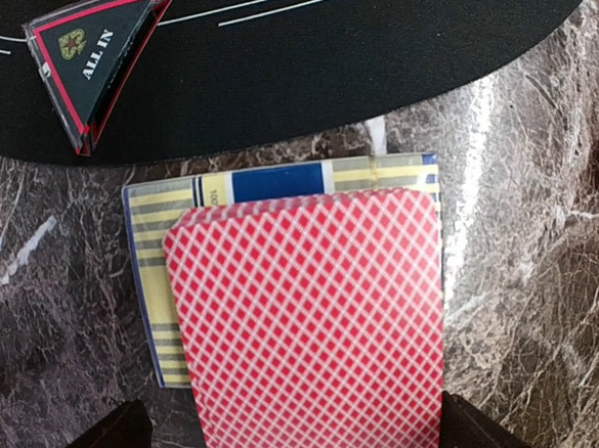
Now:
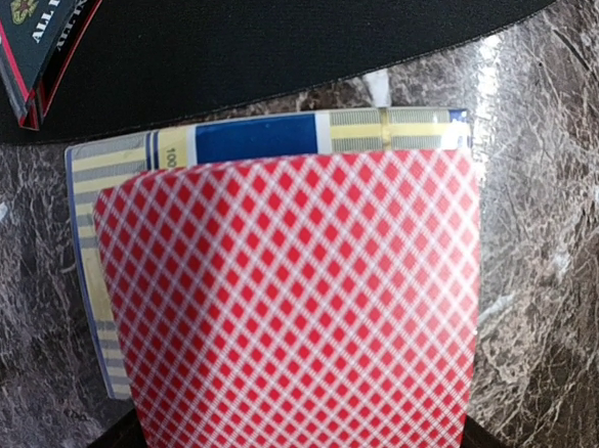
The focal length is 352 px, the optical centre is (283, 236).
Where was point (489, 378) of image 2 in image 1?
[466, 364]
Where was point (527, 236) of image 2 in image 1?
[496, 248]
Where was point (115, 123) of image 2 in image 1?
[162, 154]
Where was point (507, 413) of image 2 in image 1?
[483, 395]
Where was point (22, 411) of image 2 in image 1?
[58, 401]
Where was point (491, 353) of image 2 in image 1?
[467, 342]
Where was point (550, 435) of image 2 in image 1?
[524, 416]
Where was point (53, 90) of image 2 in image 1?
[103, 122]
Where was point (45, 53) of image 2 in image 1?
[99, 92]
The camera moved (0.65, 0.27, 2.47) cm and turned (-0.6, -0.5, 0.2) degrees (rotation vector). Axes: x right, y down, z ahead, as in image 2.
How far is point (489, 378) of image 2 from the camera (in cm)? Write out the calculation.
Same point in image 1: (466, 364)
Lens distortion: too large to triangulate
Depth ≈ 9.0 cm
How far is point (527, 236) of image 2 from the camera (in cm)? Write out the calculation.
Same point in image 1: (496, 248)
Lens distortion: too large to triangulate
Depth ≈ 8.3 cm
